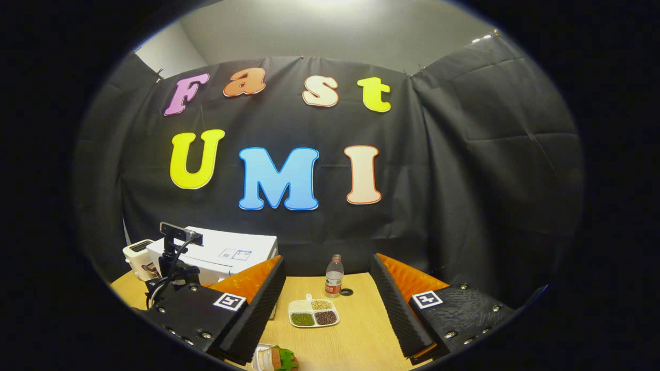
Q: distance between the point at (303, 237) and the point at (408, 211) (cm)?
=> Around 49.5 centimeters, point to point.
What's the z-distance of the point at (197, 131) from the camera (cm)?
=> Depth: 58.5 centimeters.
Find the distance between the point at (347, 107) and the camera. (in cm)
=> Looks like 73.7 centimeters.
